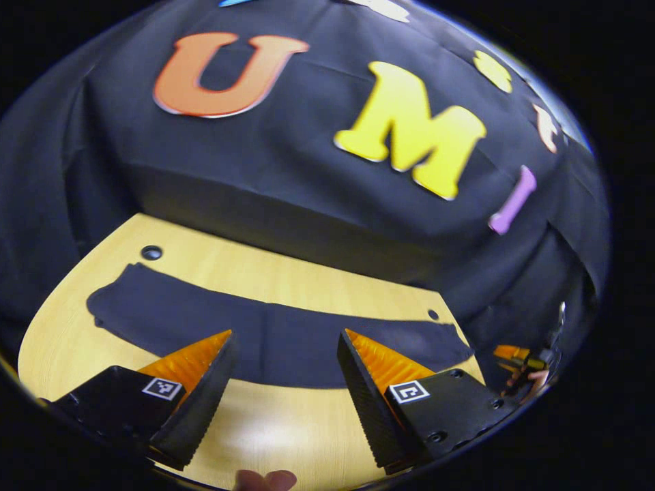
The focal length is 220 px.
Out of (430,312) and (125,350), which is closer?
(125,350)

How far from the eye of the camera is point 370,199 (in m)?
0.518

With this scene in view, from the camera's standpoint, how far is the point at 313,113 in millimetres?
382

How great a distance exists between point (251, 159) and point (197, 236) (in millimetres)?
287

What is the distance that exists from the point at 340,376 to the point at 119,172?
30.35 inches

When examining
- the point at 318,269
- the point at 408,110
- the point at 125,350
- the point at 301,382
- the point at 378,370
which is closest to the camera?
the point at 378,370

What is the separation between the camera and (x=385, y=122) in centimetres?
40.2

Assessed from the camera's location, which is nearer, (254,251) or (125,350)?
(125,350)

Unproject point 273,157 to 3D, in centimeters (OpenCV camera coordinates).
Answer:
(-11.0, -22.0, 42.9)

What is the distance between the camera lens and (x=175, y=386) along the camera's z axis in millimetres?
56

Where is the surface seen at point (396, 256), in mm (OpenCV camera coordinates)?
(214, 38, 647)

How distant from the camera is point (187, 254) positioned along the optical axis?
44.9 centimetres

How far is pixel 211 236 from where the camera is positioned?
0.550m

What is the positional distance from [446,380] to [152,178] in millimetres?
641

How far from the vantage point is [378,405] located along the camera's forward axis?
6.7cm

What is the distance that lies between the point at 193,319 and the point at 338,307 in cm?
34.1

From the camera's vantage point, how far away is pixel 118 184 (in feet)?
1.234

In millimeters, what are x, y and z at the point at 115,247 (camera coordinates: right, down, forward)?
(-494, 2, 333)

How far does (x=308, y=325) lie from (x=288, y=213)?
298 millimetres

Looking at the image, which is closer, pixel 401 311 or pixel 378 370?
pixel 378 370

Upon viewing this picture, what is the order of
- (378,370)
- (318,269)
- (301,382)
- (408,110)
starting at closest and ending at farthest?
(378,370), (301,382), (408,110), (318,269)

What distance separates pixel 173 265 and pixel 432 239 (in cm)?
70.3

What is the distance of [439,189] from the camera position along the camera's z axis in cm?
51.8
